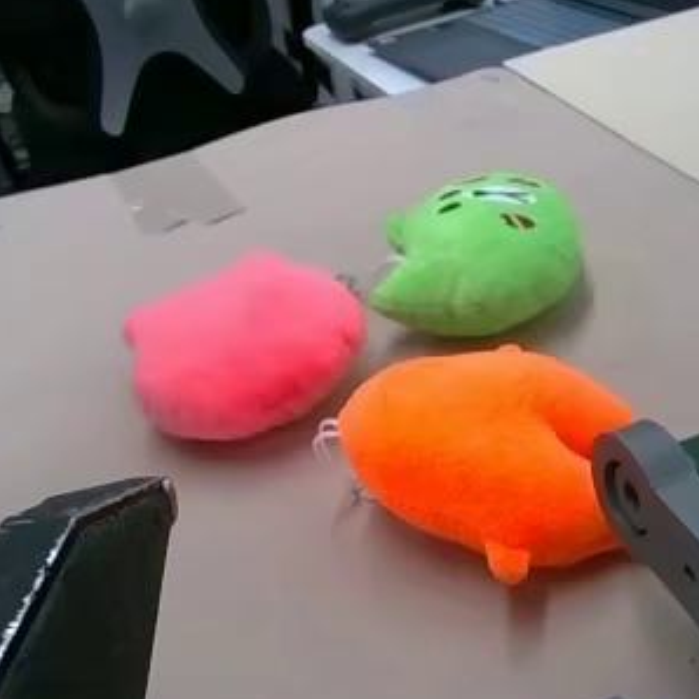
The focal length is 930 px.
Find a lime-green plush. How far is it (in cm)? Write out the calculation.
Location: (491, 247)
Edges: (383, 281), (578, 232)
Apparent size = √((578 − 383)² + (281 − 232)²) = 201 px
Actual size ≈ 9.3 cm
Distance from the camera = focal length × actual size ÷ apparent size = 930 × 9.3 ÷ 201 = 43.0 cm
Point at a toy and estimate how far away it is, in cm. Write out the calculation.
Location: (470, 444)
Edges: (442, 536), (553, 358)
Apparent size = √((553 − 442)² + (536 − 358)²) = 210 px
Actual size ≈ 7.5 cm
Distance from the camera = focal length × actual size ÷ apparent size = 930 × 7.5 ÷ 210 = 33.2 cm
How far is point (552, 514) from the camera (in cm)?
29.5
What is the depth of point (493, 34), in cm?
107.0
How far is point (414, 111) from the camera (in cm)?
62.4
